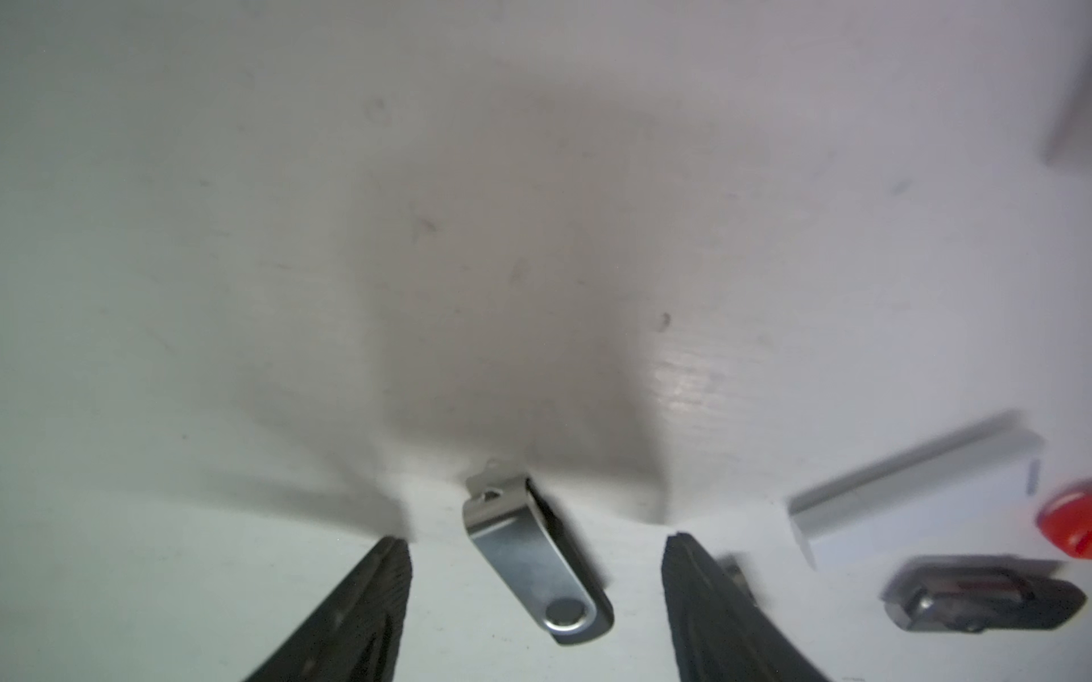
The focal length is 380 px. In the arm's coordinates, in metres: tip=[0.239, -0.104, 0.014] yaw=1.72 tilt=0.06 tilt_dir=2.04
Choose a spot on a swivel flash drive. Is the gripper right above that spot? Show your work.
Swivel flash drive: pixel (540, 575)
Where the gripper would land: (542, 553)
Error right in the image ~ -0.001 m
Error up in the image ~ -0.005 m
Image right, in the arm's axes = (cos(yaw), sin(yaw)) = (cos(1.72), sin(1.72)) = (-0.149, 0.989)
Image up, in the arm's axes = (-sin(yaw), cos(yaw)) = (-0.989, -0.149)
Move = error right * image right + error up * image up = -0.001 * (-0.149, 0.989) + (-0.005) * (-0.989, -0.149) = (0.005, 0.000) m
Target = tip + move = (0.239, -0.104) + (0.005, 0.000) = (0.244, -0.104) m
Length of the move = sqrt(0.005**2 + 0.000**2) = 0.005 m
Lined up (within 0.02 m)? 0.005 < 0.02, so yes
